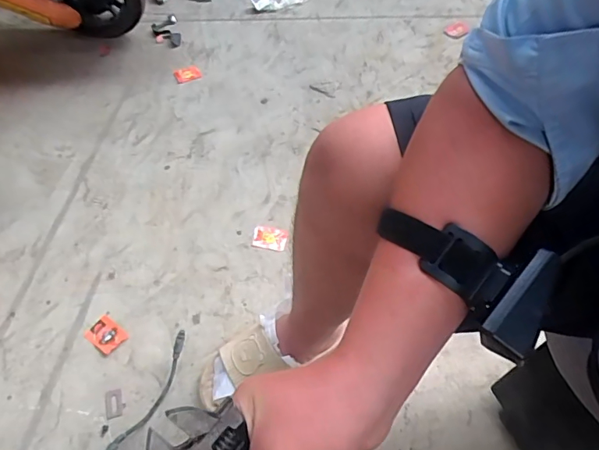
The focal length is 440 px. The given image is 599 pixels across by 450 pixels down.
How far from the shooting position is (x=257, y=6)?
1.401m

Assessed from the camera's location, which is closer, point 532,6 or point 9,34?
point 532,6

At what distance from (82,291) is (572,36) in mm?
879

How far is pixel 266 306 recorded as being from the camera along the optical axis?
0.862 metres

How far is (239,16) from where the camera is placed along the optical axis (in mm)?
1389

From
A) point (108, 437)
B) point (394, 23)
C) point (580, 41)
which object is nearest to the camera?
point (580, 41)

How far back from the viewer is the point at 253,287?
0.882 metres

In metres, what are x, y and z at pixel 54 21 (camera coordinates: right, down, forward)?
(-0.609, -0.504, 1.104)

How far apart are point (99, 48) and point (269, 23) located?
495 mm

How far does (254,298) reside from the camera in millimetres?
869

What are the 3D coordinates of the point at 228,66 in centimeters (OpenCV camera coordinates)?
(-19.3, -43.2, 121.7)

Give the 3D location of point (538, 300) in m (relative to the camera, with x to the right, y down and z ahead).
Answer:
(0.147, 0.046, 0.274)

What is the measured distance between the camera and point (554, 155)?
282 millimetres

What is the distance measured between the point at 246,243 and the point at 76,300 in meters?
0.344

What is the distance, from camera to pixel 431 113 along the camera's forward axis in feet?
1.021

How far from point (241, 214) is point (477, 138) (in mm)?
725

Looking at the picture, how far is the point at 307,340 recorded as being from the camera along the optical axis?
0.713m

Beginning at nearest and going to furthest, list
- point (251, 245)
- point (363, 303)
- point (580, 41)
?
point (580, 41)
point (363, 303)
point (251, 245)

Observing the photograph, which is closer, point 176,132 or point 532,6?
point 532,6

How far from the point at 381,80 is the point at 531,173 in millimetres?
1017

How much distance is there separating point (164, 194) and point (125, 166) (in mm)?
122

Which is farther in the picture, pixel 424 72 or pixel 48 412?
pixel 424 72

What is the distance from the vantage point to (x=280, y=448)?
0.843 ft
